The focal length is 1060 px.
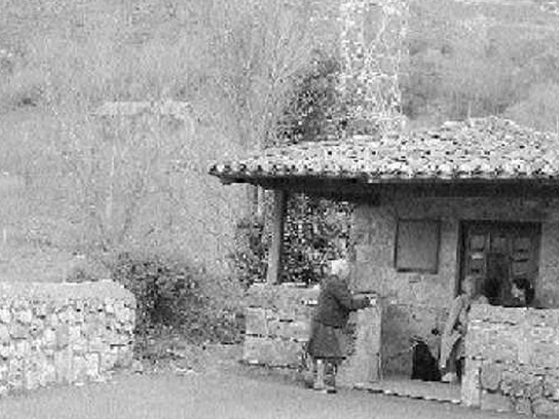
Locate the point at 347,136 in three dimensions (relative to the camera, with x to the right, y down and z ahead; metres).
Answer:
(1.18, -1.26, 18.33)

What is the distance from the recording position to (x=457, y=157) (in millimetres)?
12127

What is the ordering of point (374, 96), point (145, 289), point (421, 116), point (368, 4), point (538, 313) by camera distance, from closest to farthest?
point (538, 313) < point (145, 289) < point (374, 96) < point (368, 4) < point (421, 116)

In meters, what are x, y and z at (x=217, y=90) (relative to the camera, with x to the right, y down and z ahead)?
(-1.29, -2.47, 21.80)

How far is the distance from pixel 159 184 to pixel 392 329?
1160 cm

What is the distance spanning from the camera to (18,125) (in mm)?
33664

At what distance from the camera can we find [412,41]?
35296mm

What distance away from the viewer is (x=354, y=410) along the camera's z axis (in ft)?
35.2

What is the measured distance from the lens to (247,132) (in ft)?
64.8

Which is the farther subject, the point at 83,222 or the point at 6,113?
the point at 6,113

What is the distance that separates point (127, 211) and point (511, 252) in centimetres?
1163

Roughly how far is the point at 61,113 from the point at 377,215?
14238 millimetres

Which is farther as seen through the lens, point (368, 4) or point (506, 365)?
point (368, 4)

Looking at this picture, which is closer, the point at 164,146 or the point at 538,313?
the point at 538,313

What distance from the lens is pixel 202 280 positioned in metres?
15.2

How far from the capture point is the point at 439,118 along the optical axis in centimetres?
3381

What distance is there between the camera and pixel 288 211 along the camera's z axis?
17.2m

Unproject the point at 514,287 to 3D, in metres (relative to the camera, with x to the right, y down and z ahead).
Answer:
(2.87, 0.95, 12.93)

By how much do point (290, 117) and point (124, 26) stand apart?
625cm

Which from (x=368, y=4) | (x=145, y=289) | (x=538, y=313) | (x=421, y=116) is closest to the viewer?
(x=538, y=313)

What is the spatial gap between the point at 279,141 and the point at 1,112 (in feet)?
59.7

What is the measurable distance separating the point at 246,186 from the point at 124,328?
6.72m

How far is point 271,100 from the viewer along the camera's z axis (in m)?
18.8
